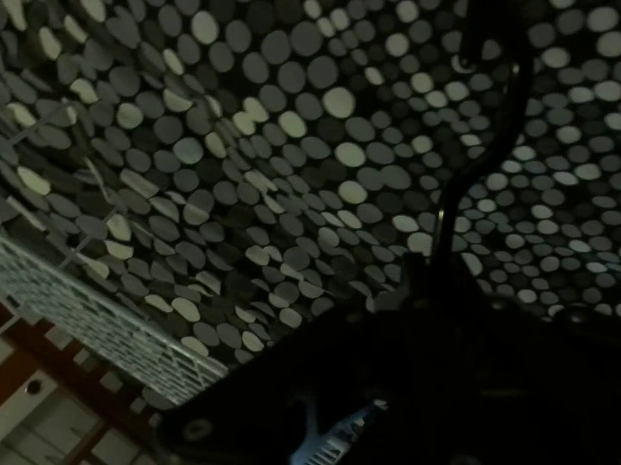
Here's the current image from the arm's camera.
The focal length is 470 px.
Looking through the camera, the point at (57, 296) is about 21.1 inches away.
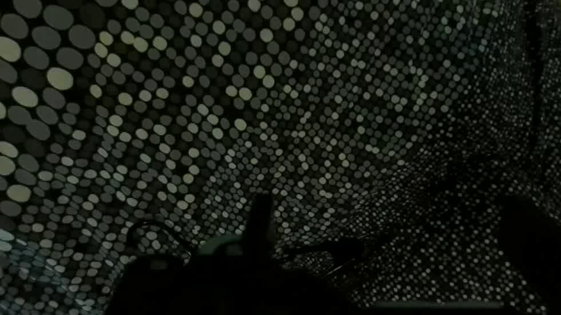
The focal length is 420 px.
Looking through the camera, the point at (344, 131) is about 18.6 inches away.
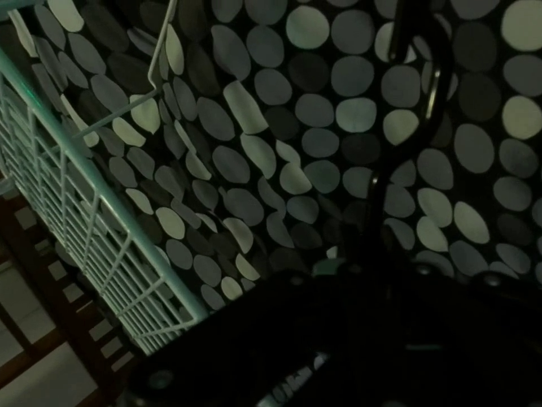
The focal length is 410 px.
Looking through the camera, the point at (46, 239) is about 47.2 inches away.
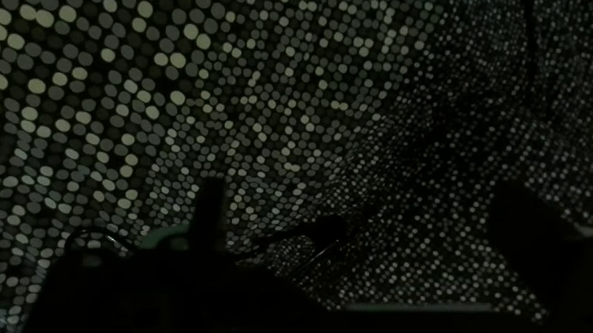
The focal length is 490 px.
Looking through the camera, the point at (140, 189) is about 19.1 inches away.
